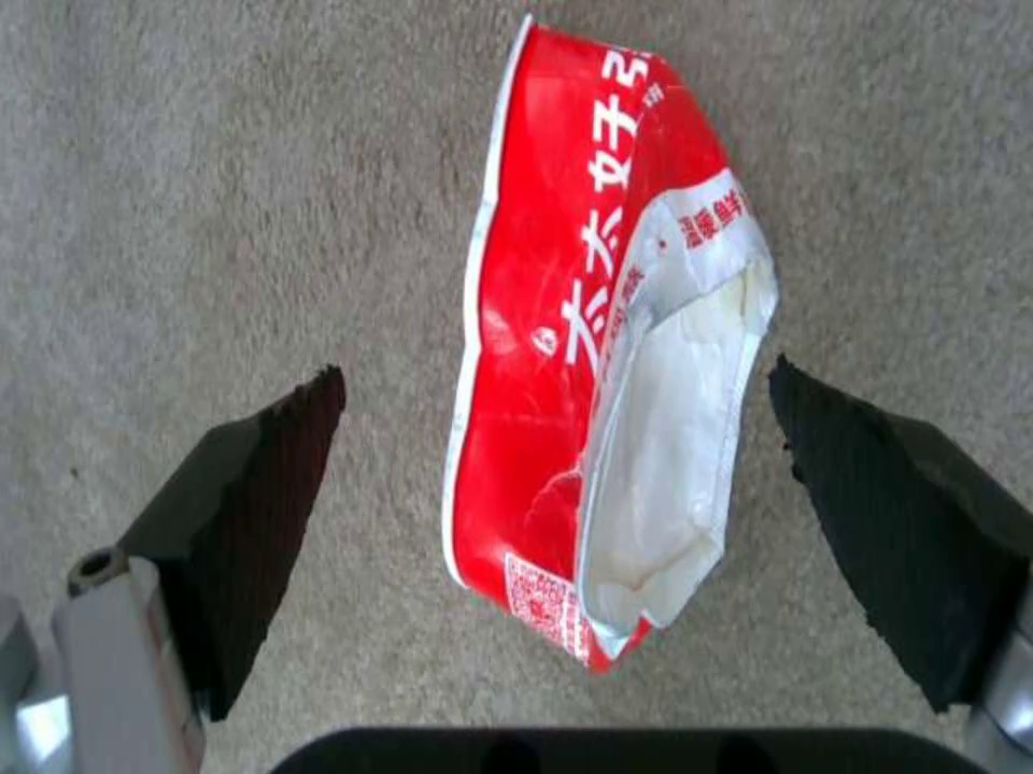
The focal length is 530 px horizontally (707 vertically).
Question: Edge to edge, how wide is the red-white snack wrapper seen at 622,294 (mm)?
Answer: 101 mm, roughly.

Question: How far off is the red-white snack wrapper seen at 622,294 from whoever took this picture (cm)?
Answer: Depth: 13.3 cm.

